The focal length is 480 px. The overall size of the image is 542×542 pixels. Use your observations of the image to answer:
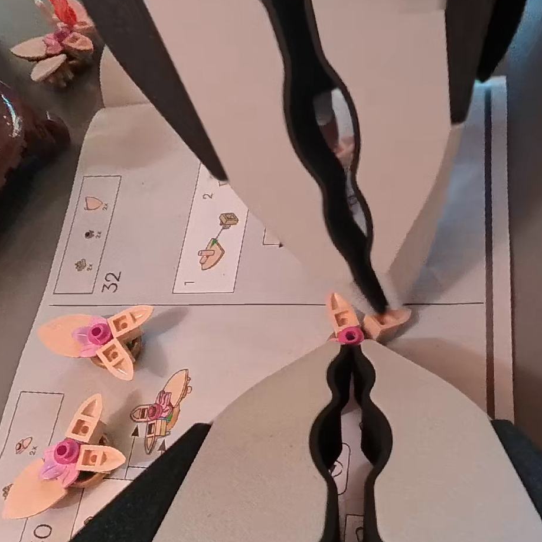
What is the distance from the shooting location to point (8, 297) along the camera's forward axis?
214 millimetres

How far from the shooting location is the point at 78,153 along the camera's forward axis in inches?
9.70

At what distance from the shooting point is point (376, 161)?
0.391ft

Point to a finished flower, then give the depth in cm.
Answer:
(58, 36), 26.9 cm

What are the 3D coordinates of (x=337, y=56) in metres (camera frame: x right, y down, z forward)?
(0.016, -0.043, 0.113)

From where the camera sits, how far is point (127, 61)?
0.425ft

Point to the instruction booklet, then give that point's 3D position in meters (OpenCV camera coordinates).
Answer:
(252, 346), at (-0.005, 0.028, 0.167)

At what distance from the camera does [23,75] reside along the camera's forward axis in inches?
11.31

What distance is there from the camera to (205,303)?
0.599 feet

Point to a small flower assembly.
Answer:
[351,335]

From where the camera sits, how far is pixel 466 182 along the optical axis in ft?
0.573

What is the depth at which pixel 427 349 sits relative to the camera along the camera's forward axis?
0.478ft

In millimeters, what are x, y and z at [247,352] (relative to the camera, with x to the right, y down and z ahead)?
(-7, 30, 166)
